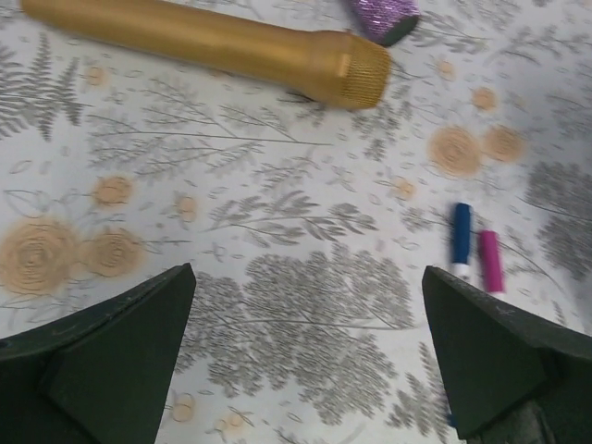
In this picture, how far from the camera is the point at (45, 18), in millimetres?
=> Approx. 256 mm.
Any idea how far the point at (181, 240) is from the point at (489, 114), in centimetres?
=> Approx. 24.4 cm.
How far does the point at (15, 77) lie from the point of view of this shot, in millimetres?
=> Approx. 259 mm.
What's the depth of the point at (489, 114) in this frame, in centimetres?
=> Approx. 29.9 cm.
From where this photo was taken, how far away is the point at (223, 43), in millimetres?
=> Approx. 250 mm.
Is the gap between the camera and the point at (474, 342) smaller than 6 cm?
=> No.
